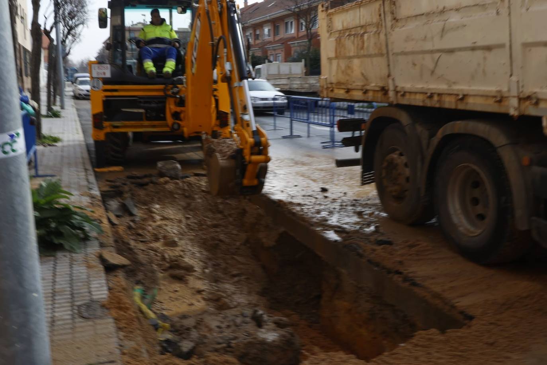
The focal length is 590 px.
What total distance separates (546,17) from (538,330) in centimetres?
223

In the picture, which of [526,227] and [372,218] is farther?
[372,218]

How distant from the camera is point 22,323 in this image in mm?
2768

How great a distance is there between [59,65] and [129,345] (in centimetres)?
2735

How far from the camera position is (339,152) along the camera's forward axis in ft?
43.8

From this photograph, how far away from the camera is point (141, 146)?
14.4 metres

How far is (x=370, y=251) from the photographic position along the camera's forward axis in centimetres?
602

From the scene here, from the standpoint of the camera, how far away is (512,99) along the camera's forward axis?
4.74 m

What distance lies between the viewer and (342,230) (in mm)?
6809

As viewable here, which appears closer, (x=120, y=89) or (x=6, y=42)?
(x=6, y=42)

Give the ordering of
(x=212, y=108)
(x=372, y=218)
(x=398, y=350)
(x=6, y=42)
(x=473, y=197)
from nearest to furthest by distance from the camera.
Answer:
1. (x=6, y=42)
2. (x=398, y=350)
3. (x=473, y=197)
4. (x=372, y=218)
5. (x=212, y=108)

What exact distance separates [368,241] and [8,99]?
4.47 meters

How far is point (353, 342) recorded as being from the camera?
5812 mm

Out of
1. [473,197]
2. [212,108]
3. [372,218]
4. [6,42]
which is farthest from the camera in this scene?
[212,108]

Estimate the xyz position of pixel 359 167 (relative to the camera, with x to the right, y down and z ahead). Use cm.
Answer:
(165, -28, 1123)

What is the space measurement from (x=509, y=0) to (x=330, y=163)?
7287 millimetres

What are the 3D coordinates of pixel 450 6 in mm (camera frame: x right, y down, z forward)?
(1626, -1615, 5410)

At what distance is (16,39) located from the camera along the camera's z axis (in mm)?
14742

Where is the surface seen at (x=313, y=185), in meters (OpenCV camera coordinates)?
(0.64, 0.05, 9.44)

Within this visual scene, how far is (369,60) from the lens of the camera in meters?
7.09

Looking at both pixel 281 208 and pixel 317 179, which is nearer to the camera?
pixel 281 208

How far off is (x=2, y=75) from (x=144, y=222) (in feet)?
19.0

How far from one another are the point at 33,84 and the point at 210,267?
10.0 metres
